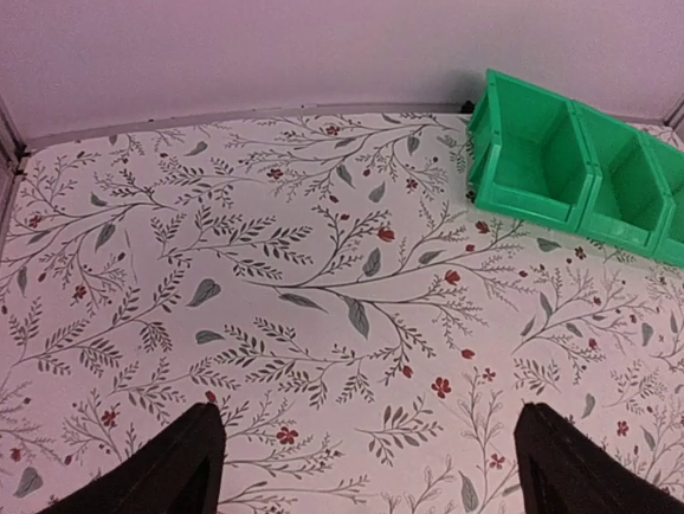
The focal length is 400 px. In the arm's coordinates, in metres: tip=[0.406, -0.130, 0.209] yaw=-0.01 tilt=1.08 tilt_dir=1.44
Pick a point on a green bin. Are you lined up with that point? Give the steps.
Green bin: pixel (531, 173)
Where the gripper would land if lowered vertically: (312, 458)
Error right in the picture ≈ 0.248 m
Error up in the picture ≈ 0.315 m
Picture right, in the arm's axes = (cos(yaw), sin(yaw)) = (cos(-0.01), sin(-0.01)) = (1.000, -0.010)
Picture up, in the arm's axes = (-sin(yaw), cos(yaw)) = (0.010, 1.000)
Move = error right · picture right + error up · picture up = 0.248 · (1.000, -0.010) + 0.315 · (0.010, 1.000) = (0.251, 0.313) m
New position = tip + move = (0.406, -0.130) + (0.251, 0.313) = (0.657, 0.183) m
Length of the move = √(0.251² + 0.313²) = 0.401 m
Lined up (within 0.02 m)? 0.401 ≥ 0.02, so no
